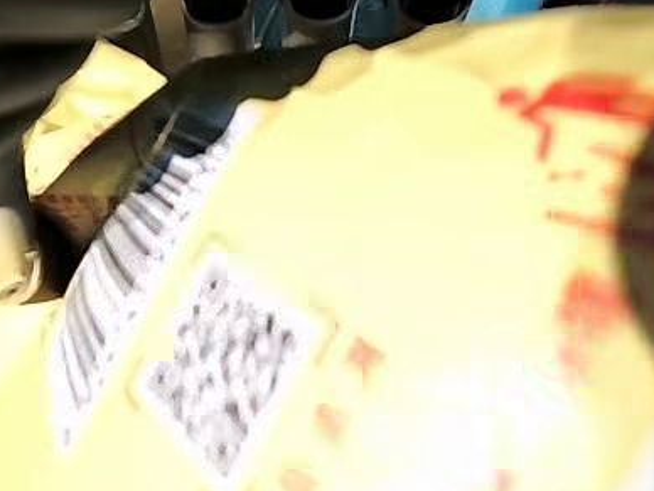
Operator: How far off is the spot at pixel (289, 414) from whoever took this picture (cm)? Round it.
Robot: around 6 cm
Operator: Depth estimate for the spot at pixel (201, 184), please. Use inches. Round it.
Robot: around 3 in
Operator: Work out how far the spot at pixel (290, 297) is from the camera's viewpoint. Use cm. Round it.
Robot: around 6 cm
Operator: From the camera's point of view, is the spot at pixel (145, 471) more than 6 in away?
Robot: no
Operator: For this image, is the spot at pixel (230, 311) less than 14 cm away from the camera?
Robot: yes
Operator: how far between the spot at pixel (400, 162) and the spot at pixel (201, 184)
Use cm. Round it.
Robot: around 3 cm
